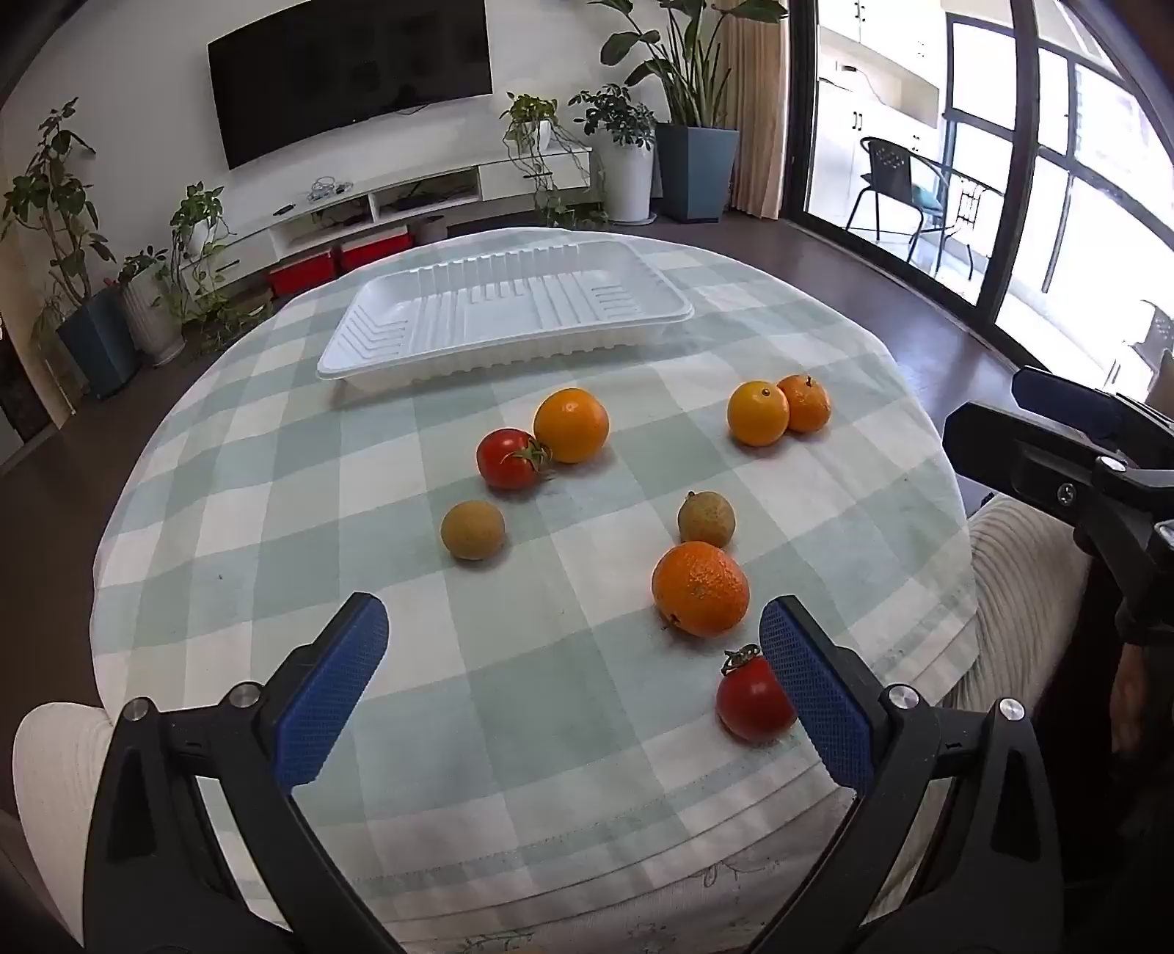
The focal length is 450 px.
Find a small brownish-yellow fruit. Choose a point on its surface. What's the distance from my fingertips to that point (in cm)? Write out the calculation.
Where the fingertips would meet: at (571, 587), depth ≈ 13.1 cm
Small brownish-yellow fruit: at (475, 525), depth ≈ 21.0 cm
Forward = object depth − fingertip depth = 21.0 − 13.1 = 7.9 cm
Right of the fingertips ≈ -4.6 cm
Down from the fingertips ≈ -0.8 cm
Total distance = √(forward² + right² + down²) = √(7.9² + (-4.6)² + (-0.8)²) = 9.2 cm
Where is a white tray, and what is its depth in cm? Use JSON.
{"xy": [577, 296], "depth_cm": 42.2}
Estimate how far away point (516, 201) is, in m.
2.085
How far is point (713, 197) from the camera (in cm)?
210.0
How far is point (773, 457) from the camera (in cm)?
25.5
